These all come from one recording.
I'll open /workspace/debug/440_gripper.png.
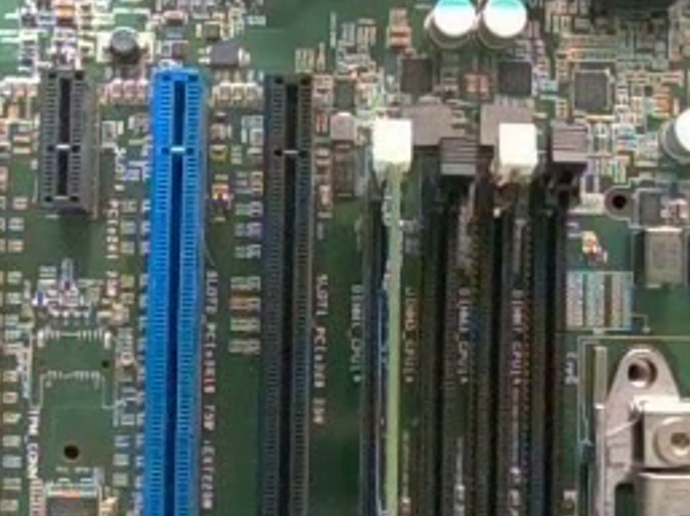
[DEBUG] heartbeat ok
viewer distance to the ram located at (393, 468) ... 7.7 inches.
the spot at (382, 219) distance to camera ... 8.0 inches.
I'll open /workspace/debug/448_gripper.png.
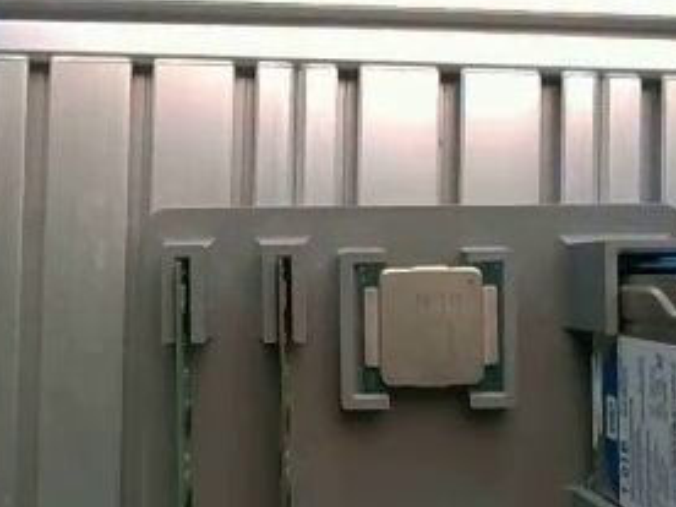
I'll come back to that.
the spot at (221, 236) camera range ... 14.3 inches.
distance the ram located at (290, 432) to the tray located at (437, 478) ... 2.3 inches.
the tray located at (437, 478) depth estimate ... 14.5 inches.
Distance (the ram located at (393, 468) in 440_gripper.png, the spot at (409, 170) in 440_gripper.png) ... 2.2 inches.
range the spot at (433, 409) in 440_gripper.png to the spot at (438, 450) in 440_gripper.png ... 0.3 inches.
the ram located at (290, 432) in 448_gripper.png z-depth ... 14.3 inches.
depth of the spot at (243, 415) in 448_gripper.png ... 14.2 inches.
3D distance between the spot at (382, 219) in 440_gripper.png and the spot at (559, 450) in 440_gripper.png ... 2.2 inches.
